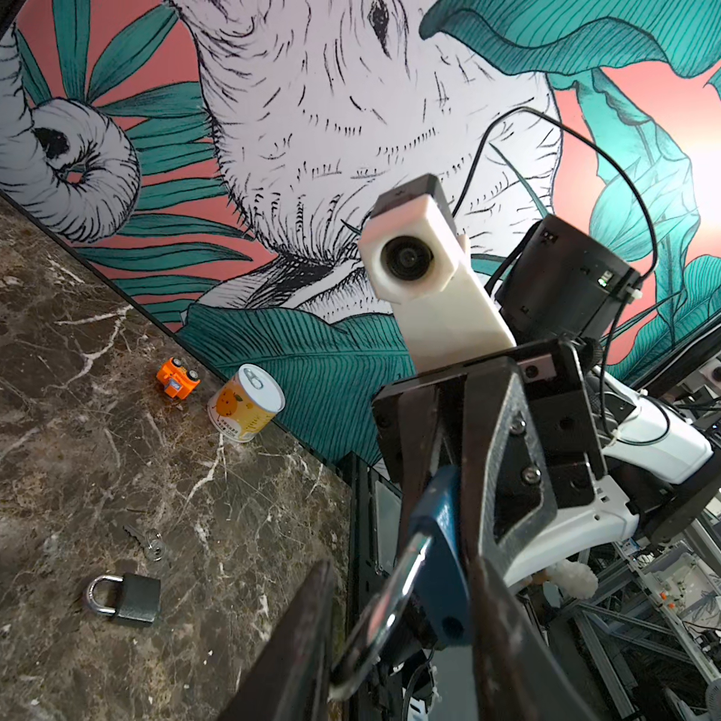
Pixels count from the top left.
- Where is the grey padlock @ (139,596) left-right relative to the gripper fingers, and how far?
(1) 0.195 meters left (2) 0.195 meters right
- 1
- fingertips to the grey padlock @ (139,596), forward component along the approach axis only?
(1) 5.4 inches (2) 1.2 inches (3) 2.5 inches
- 1
